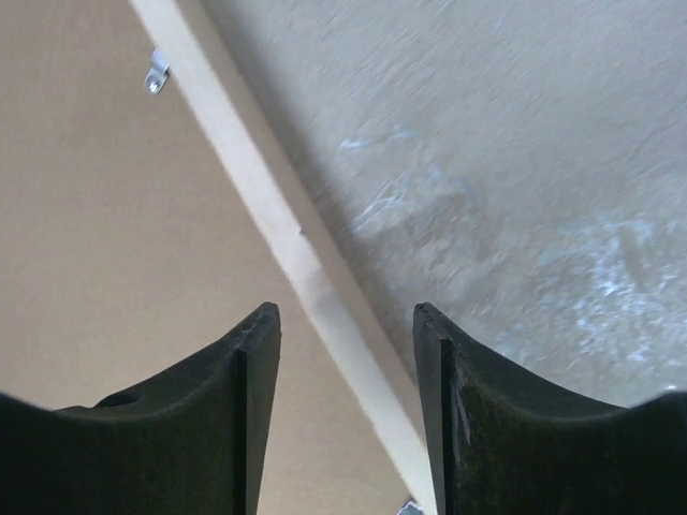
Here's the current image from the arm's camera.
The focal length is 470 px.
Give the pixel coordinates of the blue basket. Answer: I don't see a blue basket.
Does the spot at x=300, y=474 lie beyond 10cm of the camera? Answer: yes
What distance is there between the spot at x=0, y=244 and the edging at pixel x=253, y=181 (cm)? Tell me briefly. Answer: approx 15.0cm
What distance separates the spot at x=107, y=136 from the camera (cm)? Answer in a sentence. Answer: I'd say 18.9cm.
